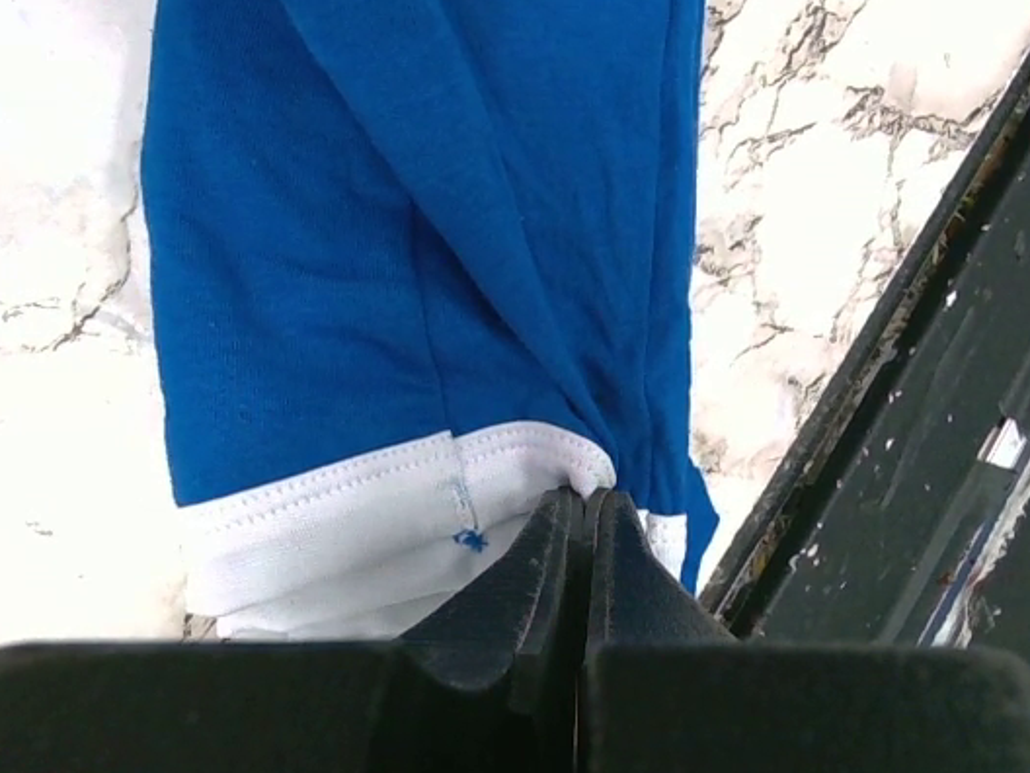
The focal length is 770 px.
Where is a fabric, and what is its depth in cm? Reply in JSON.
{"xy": [420, 145], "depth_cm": 13.8}
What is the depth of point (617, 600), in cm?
8.9
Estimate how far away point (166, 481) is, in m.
0.145
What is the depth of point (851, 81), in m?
0.205
